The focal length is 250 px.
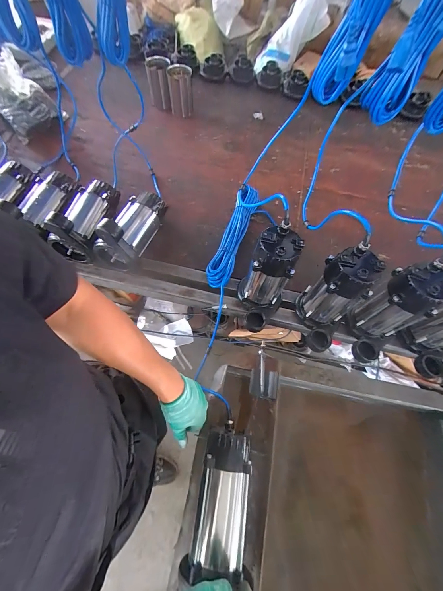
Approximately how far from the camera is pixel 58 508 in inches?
8.12

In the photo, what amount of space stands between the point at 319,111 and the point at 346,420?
3.604 ft

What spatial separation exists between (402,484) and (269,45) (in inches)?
103.29

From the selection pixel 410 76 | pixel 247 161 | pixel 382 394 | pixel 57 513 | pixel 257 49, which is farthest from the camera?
pixel 257 49

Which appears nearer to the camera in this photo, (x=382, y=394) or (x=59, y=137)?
(x=382, y=394)

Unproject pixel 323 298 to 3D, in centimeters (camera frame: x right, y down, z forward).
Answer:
(23.6, 0.6, 56.7)

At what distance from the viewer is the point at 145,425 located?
1.415 feet

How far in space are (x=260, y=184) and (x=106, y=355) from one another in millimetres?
758

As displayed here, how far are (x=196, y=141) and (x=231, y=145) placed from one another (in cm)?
13.5

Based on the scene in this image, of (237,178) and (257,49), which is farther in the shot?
(257,49)

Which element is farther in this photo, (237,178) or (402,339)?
(237,178)

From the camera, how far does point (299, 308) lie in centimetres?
66.5

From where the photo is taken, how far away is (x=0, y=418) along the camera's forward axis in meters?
0.161

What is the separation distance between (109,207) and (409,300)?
0.775 meters

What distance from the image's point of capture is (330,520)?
2.095 feet

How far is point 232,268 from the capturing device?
681 millimetres

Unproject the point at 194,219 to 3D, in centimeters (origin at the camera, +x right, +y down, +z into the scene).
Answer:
(-8.9, -24.8, 79.9)

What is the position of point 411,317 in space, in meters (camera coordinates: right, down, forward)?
(0.398, 0.047, 0.514)

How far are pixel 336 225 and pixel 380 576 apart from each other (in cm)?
89.6

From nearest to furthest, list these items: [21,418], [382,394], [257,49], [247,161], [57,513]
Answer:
[21,418]
[57,513]
[382,394]
[247,161]
[257,49]

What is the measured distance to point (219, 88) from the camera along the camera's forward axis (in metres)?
1.056

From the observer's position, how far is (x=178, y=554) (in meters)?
0.463

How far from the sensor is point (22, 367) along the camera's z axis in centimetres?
18.6
